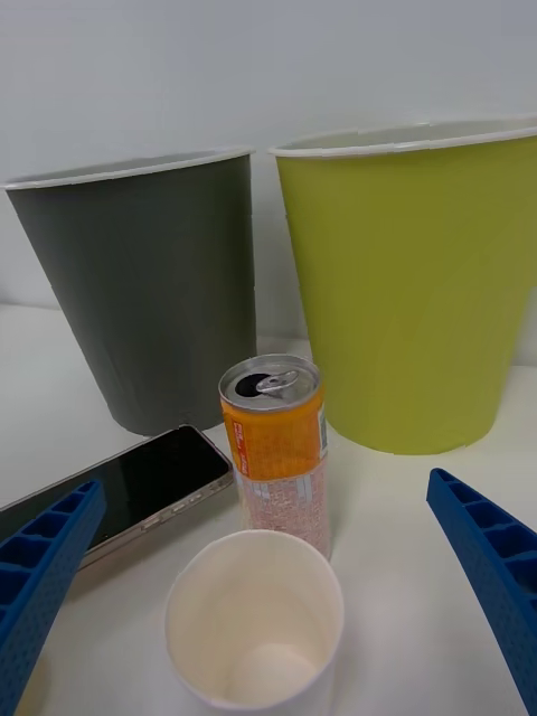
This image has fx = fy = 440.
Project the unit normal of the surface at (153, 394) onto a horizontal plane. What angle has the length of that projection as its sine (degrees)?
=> 86
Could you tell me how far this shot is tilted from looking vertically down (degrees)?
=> 61
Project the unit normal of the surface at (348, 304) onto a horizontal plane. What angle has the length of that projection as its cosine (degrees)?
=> 6
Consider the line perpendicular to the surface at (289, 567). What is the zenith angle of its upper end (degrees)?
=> 80
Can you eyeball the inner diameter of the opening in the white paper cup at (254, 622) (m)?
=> 0.064
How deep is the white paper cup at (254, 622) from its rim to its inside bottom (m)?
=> 0.078
